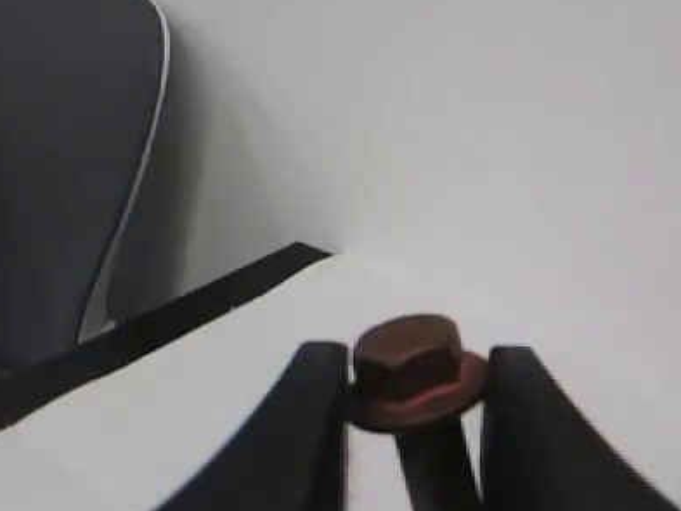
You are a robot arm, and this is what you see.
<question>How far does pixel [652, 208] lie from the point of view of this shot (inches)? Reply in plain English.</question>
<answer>It's 27.7 in away.</answer>
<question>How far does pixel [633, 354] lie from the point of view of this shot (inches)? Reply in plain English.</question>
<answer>It's 29.9 in away.</answer>
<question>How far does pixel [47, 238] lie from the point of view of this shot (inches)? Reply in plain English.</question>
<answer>It's 39.8 in away.</answer>
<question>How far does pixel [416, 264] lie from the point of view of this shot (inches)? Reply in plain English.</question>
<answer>It's 34.7 in away.</answer>
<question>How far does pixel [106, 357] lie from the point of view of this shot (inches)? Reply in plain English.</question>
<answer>It's 29.4 in away.</answer>
